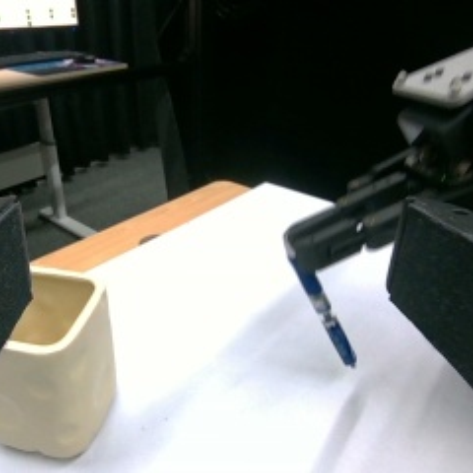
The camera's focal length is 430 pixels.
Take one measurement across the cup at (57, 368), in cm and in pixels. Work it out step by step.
Real size ≈ 12.5 cm
Edge pixels: (23, 448), (96, 282)
Size in the image = √((96 − 23)² + (448 − 282)²) = 181 px
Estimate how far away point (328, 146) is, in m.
1.243
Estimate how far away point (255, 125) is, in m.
1.467
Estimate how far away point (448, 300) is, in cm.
8.0
